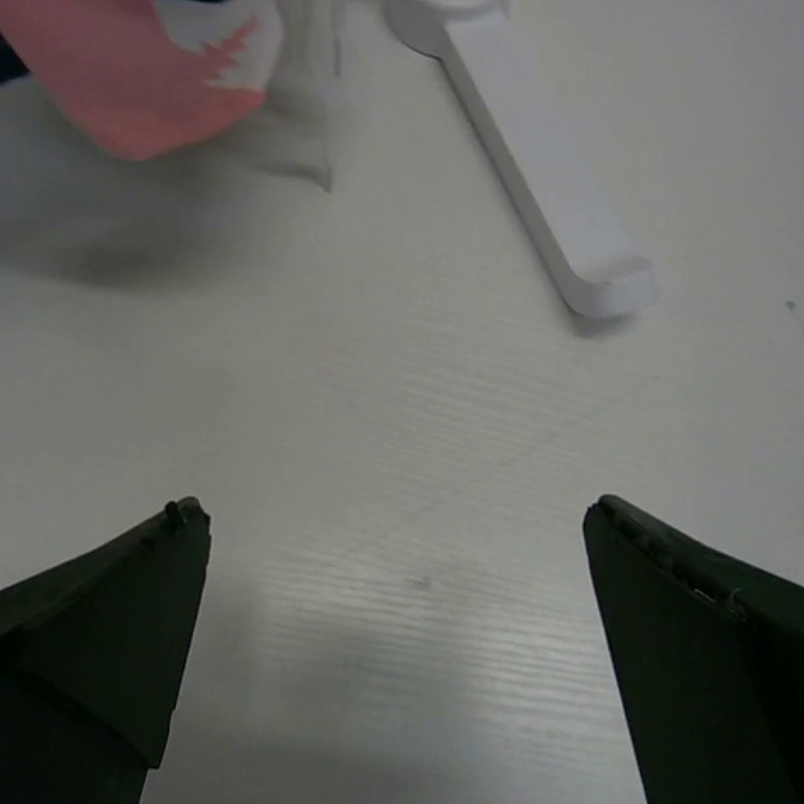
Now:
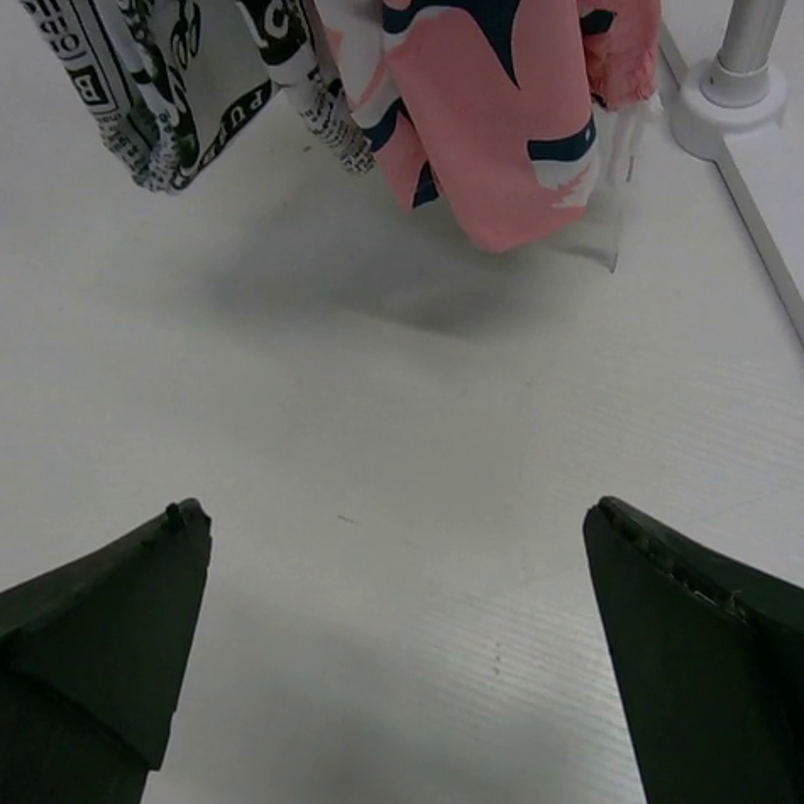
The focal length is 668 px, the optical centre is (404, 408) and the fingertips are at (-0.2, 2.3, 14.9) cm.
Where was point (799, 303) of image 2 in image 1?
[542, 223]
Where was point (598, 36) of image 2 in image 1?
out of view
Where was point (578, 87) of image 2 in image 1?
out of view
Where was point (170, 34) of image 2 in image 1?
out of view
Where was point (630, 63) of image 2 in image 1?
out of view
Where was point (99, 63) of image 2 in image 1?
out of view
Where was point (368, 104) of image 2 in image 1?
out of view
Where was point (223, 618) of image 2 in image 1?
out of view
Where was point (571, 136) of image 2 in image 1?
out of view
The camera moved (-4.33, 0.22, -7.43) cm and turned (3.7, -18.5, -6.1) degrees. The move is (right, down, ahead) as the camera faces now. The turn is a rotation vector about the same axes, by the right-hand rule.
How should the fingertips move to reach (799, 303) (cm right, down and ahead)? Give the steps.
Same point in image 1: (542, 223)
Lens distortion: small
With the camera's turn undone = (542, 223) rotated by (-3.7, 18.5, 6.1) degrees = (808, 277)
Disparity in y = 277 − 303 = -26 px
Pixels from centre = 277 − 408 = -131 px
Depth = (focal length × move down − pixels from centre × move ahead) / disparity = (668 × 0.22 − (-131) × (-7.43)) / (-26) = (146.96 − 973.33) / (-26) = -826.37 / (-26) = 31.8 cm
Right of the camera ≈ 19.1 cm
Down from the camera ≈ -5.1 cm
From the fingertips = (right, down, depth) − fingertips = (19.1, -5.1, 31.8) − (-0.2, 2.3, 14.9) = (19.3, -7.4, 16.9) cm
Between the fingers? no
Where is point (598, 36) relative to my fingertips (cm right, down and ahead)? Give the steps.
Same point in image 1: out of view, so can't triangulate
Depth ≈ 21.3 cm
Right of the camera ≈ 6.3 cm
Down from the camera ≈ -12.0 cm
From the fingertips = (right, down, depth) − fingertips = (6.3, -12.0, 21.3) − (-0.2, 2.3, 14.9) = (6.5, -14.3, 6.4) cm
Between the fingers? no
